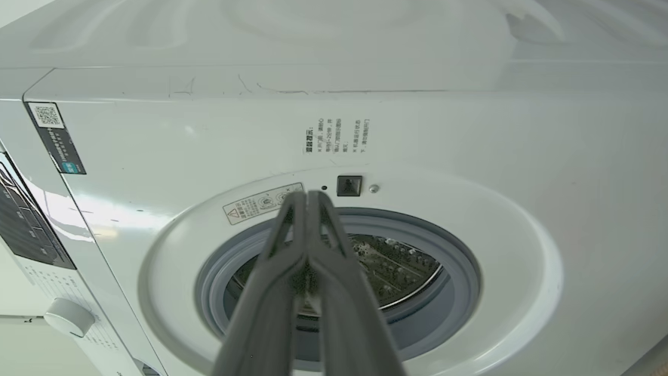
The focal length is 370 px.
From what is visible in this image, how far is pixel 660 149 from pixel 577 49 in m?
0.10

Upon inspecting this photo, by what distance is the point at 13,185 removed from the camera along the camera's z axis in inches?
11.43

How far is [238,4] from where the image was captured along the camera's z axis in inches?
17.32

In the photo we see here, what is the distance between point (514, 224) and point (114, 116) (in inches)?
14.38

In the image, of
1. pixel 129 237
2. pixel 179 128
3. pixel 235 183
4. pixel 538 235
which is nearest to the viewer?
pixel 179 128

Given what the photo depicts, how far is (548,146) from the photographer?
29.6cm

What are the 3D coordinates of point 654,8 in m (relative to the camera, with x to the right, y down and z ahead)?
(0.391, -0.219, 0.466)

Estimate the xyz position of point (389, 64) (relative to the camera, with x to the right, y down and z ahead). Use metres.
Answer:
(0.042, -0.097, 0.293)

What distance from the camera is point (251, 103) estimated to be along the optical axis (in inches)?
10.00

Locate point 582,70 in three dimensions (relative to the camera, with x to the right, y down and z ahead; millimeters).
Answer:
(190, -90, 296)

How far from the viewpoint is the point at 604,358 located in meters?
0.55

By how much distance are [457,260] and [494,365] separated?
0.774 ft

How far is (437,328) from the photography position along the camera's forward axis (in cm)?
50.8

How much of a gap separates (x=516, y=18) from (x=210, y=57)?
33.0 centimetres

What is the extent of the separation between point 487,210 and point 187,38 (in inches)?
12.75

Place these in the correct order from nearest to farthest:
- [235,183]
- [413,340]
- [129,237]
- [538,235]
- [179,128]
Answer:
1. [179,128]
2. [235,183]
3. [129,237]
4. [538,235]
5. [413,340]

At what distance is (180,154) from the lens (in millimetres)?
276

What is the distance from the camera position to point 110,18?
37.3 centimetres

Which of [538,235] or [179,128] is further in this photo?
[538,235]

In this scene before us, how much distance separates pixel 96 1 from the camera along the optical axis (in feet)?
1.39

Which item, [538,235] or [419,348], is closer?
[538,235]

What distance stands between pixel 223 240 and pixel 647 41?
44.8 centimetres
